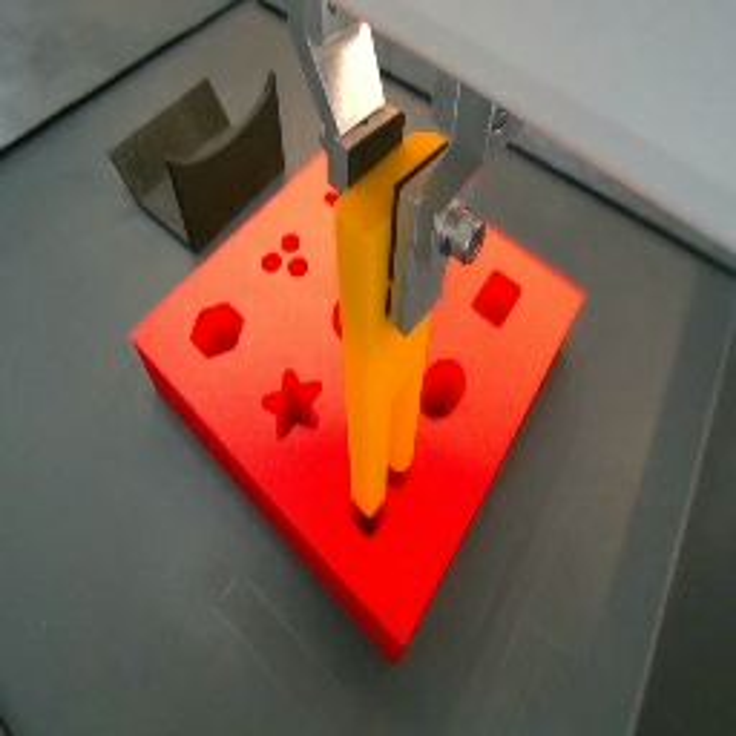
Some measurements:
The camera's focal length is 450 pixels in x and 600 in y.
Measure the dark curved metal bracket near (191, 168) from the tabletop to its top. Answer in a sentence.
The dark curved metal bracket near (191, 168) rises 6.6 centimetres from the tabletop.
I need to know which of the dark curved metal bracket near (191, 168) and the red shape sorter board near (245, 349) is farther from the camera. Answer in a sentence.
When the dark curved metal bracket near (191, 168) and the red shape sorter board near (245, 349) are compared by camera distance, the farther is the dark curved metal bracket.
